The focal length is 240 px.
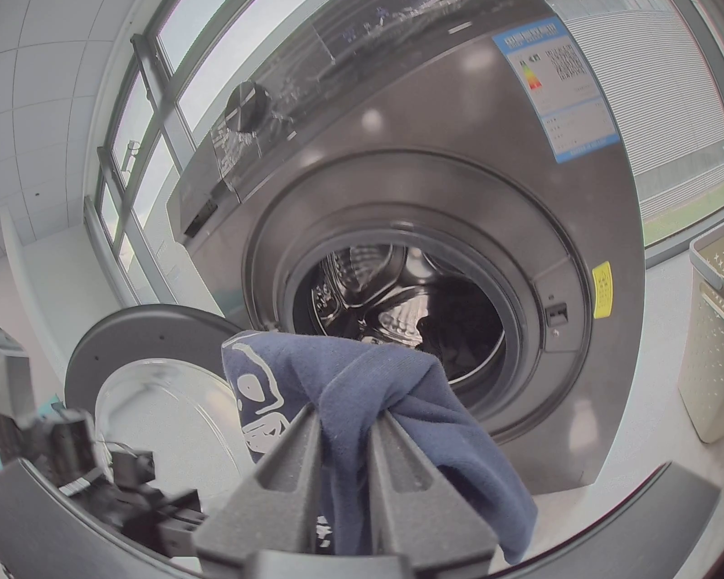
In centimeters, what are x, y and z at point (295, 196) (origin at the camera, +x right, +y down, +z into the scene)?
(-7.2, -10.2, 24.1)

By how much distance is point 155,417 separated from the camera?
0.245 metres

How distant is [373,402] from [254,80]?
1.014ft

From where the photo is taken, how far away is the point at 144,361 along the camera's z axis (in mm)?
264

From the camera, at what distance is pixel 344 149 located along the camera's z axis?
0.634 ft

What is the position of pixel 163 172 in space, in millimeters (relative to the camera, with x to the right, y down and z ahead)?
(-1547, -917, 1336)

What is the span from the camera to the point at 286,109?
18.2 cm

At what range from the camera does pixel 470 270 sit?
208 mm

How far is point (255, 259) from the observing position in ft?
1.018

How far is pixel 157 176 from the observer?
4.563ft

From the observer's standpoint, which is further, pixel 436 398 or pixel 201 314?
pixel 201 314

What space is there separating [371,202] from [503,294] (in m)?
0.154

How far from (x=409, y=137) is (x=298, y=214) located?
14.5 centimetres

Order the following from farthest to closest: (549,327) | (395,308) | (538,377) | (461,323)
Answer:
(395,308), (461,323), (538,377), (549,327)

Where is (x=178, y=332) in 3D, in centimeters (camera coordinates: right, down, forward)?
(-27.2, 6.8, 28.9)

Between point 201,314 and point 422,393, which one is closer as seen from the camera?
point 422,393

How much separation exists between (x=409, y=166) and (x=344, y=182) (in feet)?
0.215

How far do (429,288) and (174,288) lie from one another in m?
2.539

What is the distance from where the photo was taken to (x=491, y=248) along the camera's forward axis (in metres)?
0.198

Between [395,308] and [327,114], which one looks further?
[395,308]

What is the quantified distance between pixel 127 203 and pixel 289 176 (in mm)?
3067

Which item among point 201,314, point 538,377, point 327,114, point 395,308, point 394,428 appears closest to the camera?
point 394,428

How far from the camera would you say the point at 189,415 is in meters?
0.257
